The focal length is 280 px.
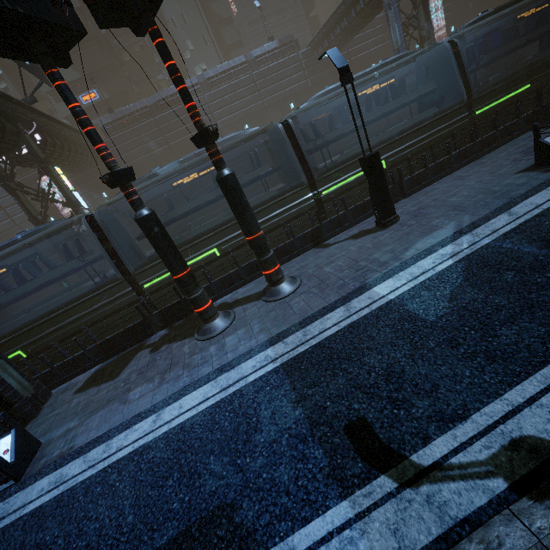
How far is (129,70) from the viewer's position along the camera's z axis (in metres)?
37.8

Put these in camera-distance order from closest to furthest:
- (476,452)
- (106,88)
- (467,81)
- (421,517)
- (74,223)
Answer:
(421,517) → (476,452) → (467,81) → (74,223) → (106,88)

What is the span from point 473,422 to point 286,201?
9687 millimetres

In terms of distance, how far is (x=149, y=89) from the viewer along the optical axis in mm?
39000

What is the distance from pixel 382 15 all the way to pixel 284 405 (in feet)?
148

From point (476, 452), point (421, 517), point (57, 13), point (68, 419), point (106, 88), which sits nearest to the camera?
point (421, 517)

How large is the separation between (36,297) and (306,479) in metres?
39.5

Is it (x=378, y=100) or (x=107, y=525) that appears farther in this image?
(x=378, y=100)

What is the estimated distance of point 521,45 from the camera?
1298 cm

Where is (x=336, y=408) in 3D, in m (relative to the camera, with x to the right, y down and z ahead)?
(1.00, 2.17, 4.46)

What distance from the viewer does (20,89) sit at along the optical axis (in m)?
35.2

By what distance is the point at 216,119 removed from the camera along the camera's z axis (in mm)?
31188

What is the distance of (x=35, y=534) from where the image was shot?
15.9 ft

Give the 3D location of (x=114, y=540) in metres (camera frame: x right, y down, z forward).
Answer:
(-2.41, 3.99, 4.14)

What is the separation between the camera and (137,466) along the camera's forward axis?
5.17m

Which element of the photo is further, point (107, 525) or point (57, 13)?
point (57, 13)

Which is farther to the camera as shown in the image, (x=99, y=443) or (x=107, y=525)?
(x=99, y=443)

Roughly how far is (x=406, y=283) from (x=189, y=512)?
5.99 m

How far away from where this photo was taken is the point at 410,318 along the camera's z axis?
547cm

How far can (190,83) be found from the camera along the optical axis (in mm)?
30062

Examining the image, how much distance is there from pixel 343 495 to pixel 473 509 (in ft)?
4.47

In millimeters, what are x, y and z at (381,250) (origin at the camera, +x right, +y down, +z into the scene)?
(3255, -745, 8367)

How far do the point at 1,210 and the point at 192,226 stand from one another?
95.3 ft
